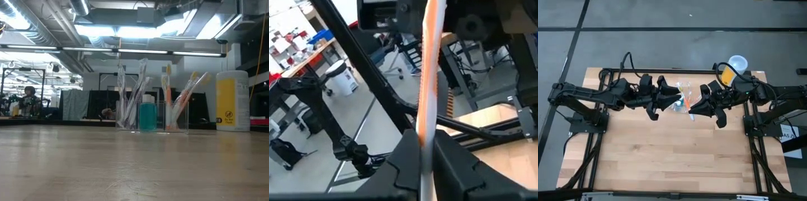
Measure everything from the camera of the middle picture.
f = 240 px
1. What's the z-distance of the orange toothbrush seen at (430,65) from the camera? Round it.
roughly 0.1 meters
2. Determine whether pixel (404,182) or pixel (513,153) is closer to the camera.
pixel (404,182)
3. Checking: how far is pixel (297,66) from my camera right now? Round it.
roughly 4.3 meters
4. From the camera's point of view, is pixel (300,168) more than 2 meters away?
yes
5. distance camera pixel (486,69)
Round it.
roughly 2.3 meters
